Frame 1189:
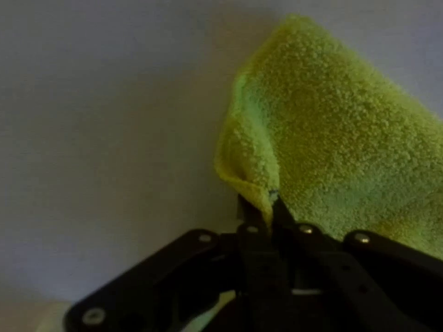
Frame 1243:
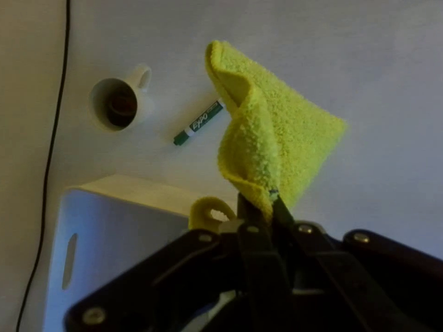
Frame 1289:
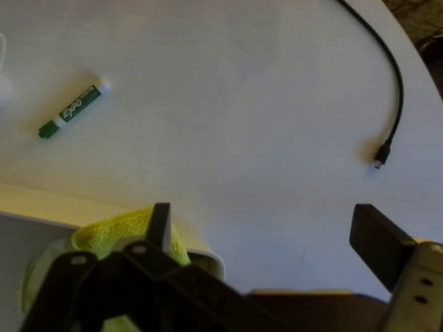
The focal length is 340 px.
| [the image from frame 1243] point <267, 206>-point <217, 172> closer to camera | point <267, 206> |
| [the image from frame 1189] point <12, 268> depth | 0.21m |
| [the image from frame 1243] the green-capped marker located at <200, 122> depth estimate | 0.57m |
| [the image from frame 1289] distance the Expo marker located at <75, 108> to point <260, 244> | 0.35m |
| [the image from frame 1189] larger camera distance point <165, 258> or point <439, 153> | point <439, 153> |
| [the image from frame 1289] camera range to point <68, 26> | 0.47m |
